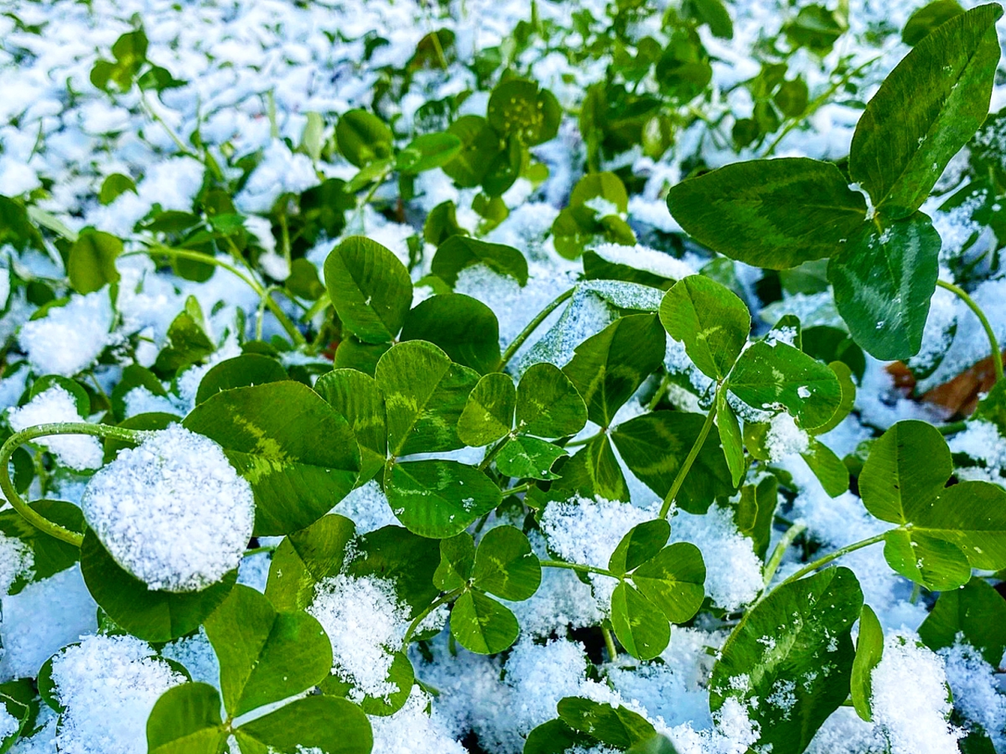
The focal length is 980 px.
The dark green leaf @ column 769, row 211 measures 1.3 centimetres across.
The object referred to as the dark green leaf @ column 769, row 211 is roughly 2.5 centimetres long.
